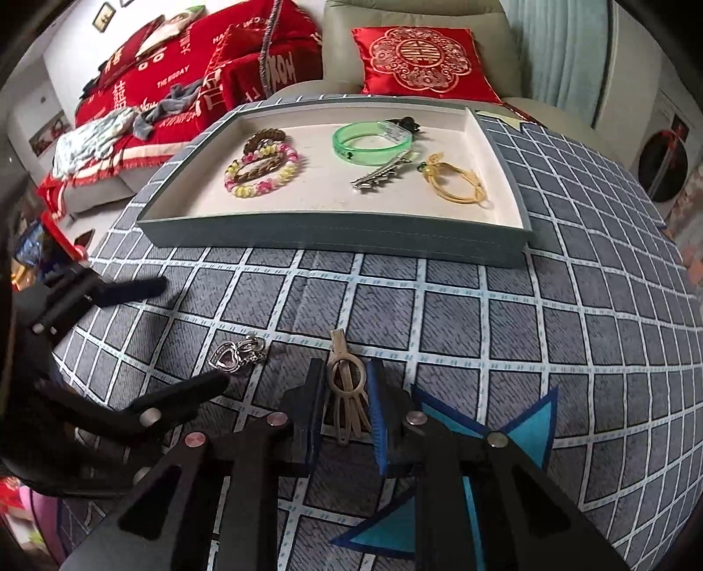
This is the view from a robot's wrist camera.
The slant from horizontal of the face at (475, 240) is 88°.
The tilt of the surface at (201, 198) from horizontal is 2°.
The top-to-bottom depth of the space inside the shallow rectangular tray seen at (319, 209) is 31 mm.
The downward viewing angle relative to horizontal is 56°.
